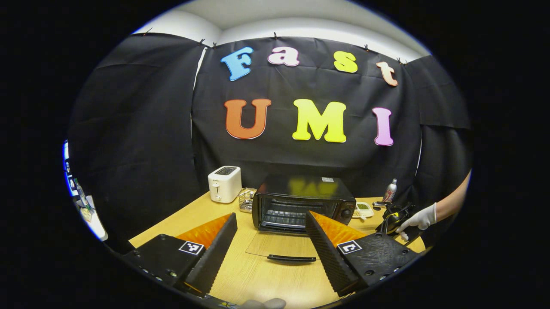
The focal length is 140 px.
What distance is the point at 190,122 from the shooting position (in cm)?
80.9

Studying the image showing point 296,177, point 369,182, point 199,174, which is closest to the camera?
point 296,177

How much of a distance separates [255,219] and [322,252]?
402mm

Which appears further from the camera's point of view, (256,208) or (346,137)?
(346,137)

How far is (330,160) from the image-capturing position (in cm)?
78.0

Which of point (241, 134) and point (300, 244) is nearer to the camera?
point (300, 244)

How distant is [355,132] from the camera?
2.408 ft

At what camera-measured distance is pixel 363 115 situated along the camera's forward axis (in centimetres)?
71.4

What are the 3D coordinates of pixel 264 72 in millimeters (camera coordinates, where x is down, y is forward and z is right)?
(-646, 756, -58)

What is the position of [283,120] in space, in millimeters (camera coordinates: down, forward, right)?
(-250, 797, 59)

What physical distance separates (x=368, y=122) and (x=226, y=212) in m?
0.99

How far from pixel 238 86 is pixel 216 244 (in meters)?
0.97

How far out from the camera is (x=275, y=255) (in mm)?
297

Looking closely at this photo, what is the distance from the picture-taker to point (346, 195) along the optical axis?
0.38 m

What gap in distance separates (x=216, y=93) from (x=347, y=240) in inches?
40.79

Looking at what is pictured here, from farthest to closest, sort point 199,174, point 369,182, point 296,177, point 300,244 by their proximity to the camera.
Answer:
point 199,174
point 369,182
point 296,177
point 300,244

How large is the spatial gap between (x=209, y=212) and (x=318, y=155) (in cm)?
68.3

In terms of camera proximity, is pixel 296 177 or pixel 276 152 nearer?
pixel 296 177

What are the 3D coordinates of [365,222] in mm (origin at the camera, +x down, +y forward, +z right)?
(327, 435, 405)

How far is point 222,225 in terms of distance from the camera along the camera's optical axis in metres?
0.11

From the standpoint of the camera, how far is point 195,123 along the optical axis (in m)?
0.83

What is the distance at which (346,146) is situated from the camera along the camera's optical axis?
2.468 ft

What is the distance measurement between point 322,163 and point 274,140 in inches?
13.03
